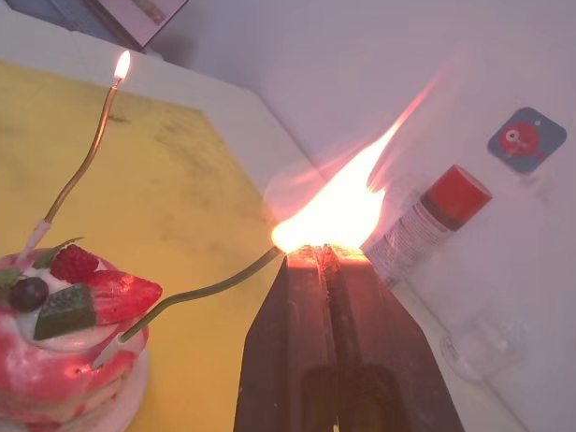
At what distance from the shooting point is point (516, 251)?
0.484 meters

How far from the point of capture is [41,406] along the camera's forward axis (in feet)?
0.492

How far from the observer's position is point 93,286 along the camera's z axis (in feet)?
0.555

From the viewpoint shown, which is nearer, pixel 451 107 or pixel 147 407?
pixel 147 407

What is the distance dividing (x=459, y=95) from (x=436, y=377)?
58.6 cm

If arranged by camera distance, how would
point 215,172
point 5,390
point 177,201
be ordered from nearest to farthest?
point 5,390
point 177,201
point 215,172

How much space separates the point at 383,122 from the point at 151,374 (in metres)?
0.541

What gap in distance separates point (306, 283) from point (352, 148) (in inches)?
24.65

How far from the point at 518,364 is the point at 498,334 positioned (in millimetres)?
56

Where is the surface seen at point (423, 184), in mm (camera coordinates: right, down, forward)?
(216, -50, 577)

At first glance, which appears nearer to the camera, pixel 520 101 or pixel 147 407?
pixel 147 407

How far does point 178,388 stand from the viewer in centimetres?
24.1

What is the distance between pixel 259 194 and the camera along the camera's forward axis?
0.485 meters

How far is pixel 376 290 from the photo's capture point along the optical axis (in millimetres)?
73

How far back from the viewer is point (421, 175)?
1.900 feet

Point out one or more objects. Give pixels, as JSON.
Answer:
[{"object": "burning match", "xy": [328, 220]}]

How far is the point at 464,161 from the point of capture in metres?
0.539

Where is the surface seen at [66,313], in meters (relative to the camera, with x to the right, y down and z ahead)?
(-0.095, 0.042, 0.155)
